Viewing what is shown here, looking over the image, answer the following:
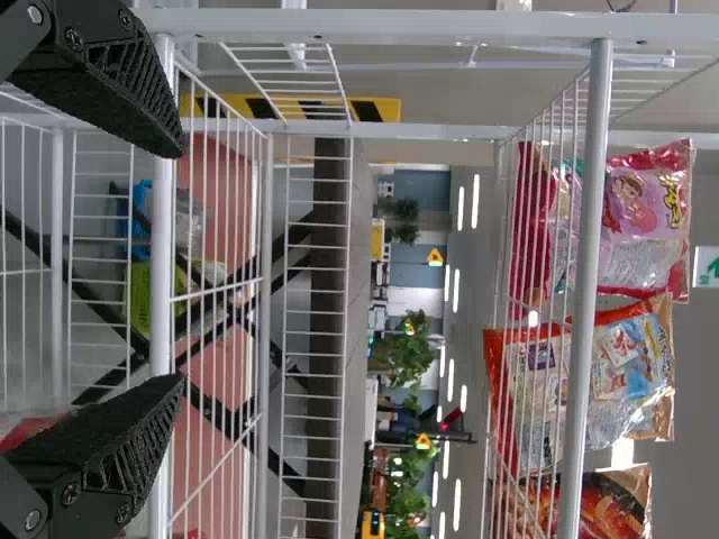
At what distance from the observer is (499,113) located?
4.874 ft

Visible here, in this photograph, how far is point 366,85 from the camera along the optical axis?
1524 mm

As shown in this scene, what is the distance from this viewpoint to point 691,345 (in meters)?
2.319

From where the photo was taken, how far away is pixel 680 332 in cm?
232.8

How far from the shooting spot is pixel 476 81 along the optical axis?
58.43 inches

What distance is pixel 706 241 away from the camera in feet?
7.445

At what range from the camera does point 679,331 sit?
233.0 cm

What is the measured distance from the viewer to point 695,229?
227.0 cm

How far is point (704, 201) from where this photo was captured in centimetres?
224.2
